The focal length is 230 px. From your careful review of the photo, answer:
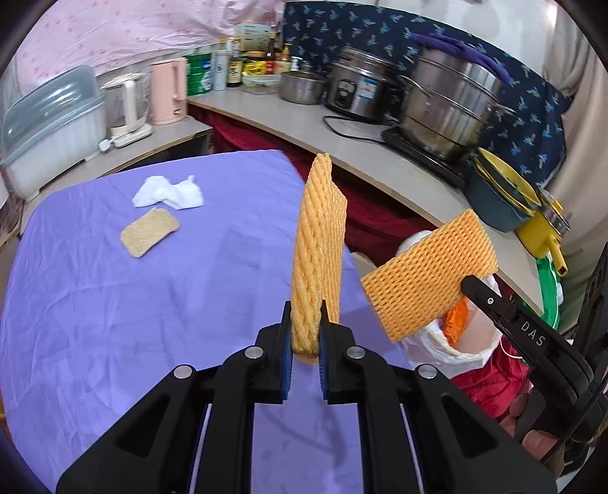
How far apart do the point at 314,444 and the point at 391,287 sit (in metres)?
0.185

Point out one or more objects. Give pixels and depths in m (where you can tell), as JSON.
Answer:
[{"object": "curved counter", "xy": [342, 152], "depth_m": 0.526}, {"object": "purple table", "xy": [114, 304], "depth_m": 0.223}, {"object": "crumpled white tissue", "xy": [169, 192], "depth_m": 0.351}, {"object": "bin", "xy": [441, 342], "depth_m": 0.257}, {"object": "dish rack", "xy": [49, 125]}, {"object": "rice cooker", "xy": [361, 91], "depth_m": 0.643}]

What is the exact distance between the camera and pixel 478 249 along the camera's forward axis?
17.4cm

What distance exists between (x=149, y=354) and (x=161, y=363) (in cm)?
1.9

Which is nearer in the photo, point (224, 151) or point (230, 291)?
point (230, 291)

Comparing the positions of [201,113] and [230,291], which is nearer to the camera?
[230,291]

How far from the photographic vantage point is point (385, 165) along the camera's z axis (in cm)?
52.6

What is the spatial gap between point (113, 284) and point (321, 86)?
87.5cm

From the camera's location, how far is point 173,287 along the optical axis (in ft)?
0.870

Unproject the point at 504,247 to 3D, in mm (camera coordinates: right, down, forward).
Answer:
(504, 2, 430)

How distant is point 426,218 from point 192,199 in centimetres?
45.3

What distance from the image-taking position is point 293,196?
17.06 inches

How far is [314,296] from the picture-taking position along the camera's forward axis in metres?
0.108

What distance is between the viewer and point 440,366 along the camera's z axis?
10.74 inches

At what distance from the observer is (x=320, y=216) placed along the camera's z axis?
0.131 meters

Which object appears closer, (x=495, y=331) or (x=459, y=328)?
(x=495, y=331)

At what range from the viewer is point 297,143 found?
53.9 cm

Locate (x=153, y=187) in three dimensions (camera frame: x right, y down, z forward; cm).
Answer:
(-27.2, -10.7, 34.6)
